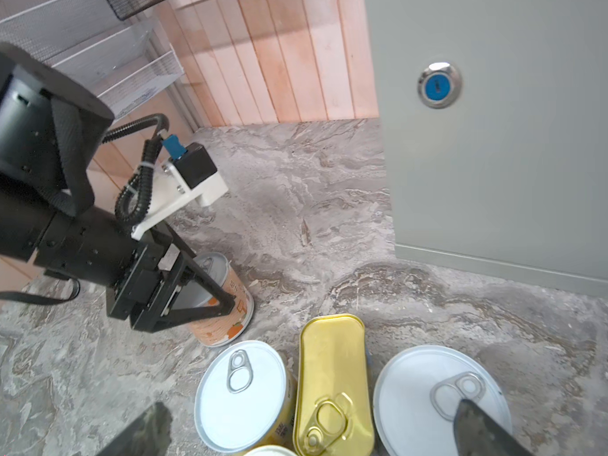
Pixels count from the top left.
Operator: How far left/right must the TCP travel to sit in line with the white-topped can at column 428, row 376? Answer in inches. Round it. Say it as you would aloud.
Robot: right three inches
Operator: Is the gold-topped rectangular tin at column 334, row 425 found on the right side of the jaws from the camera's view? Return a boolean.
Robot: true
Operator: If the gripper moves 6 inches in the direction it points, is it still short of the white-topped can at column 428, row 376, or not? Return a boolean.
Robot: false
